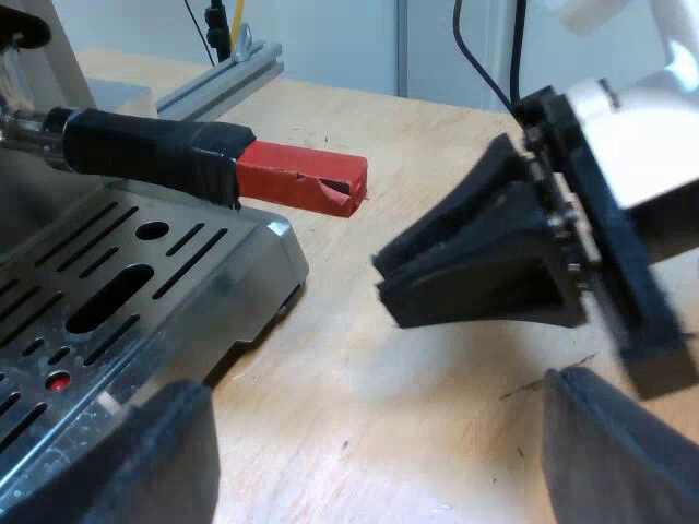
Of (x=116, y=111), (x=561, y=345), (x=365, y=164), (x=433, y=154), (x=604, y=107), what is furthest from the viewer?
(x=433, y=154)

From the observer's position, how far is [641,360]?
177 millimetres

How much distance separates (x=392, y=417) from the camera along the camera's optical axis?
1.120 feet

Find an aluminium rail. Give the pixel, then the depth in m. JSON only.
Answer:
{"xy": [218, 82], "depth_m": 0.630}

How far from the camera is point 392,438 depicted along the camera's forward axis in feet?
1.087

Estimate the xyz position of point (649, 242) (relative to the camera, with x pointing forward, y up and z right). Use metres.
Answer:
(0.219, 0.012, 0.095)

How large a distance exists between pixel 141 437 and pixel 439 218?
0.610ft

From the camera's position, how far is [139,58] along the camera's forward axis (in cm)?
76.0

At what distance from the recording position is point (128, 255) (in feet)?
1.196

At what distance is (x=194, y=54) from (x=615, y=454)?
4.225ft

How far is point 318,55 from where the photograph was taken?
127.8 cm

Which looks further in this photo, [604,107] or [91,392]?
[91,392]

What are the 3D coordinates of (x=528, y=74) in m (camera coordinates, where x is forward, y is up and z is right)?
(1.265, 0.387, 0.322)

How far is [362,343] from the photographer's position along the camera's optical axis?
385 millimetres

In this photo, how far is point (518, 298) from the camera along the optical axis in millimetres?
244

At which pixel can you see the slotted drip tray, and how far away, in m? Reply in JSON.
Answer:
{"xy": [120, 294], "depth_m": 0.349}

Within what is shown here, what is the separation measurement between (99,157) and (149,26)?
3.630 ft

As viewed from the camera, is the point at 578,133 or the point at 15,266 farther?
the point at 15,266

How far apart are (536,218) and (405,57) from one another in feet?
3.588
